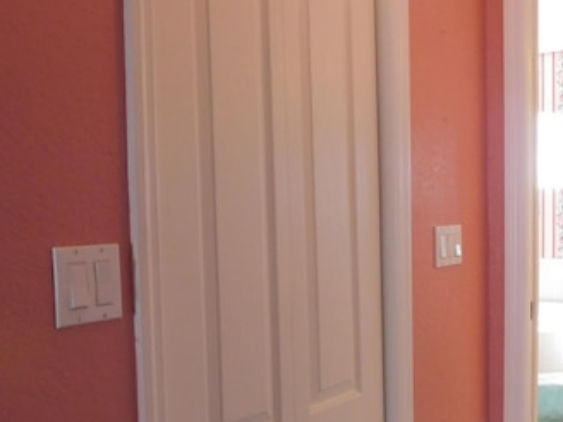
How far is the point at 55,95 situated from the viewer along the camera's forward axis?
0.94 m

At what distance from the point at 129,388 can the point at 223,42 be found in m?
0.64

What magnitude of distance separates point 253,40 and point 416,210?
734 millimetres

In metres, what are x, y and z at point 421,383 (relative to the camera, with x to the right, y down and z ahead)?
(0.39, 0.48, 1.82)

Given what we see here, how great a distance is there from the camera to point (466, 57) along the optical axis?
2082mm

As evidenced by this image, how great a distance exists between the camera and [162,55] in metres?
1.09

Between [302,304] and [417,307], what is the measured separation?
521 millimetres

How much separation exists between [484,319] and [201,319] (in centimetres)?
130

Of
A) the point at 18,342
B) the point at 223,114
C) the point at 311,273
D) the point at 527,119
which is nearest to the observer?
the point at 18,342

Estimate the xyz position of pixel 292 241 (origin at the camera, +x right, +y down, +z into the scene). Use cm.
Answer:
(2, 6, 140)

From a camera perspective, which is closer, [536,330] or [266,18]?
[266,18]

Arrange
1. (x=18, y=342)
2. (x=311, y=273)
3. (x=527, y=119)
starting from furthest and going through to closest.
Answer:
(x=527, y=119)
(x=311, y=273)
(x=18, y=342)

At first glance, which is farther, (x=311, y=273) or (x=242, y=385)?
(x=311, y=273)

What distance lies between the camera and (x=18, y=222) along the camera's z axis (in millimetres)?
879

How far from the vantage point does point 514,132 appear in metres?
2.13

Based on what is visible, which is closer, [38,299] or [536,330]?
[38,299]

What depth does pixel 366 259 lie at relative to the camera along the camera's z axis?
165 cm

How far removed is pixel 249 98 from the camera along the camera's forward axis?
1303 millimetres

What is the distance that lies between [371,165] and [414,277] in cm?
34

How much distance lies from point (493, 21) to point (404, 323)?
1073mm

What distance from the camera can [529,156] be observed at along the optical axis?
213 cm

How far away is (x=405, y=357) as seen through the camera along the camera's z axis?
1.72m

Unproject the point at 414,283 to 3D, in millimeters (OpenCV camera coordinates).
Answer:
(364, 201, 1807)
